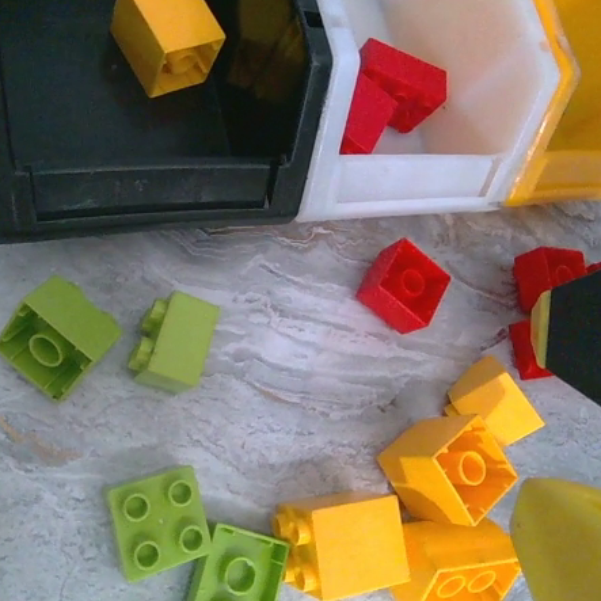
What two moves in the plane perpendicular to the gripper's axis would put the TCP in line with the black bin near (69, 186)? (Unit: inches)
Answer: 2.4 in left / 1.2 in up
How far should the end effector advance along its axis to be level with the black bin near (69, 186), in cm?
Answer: 11.3 cm
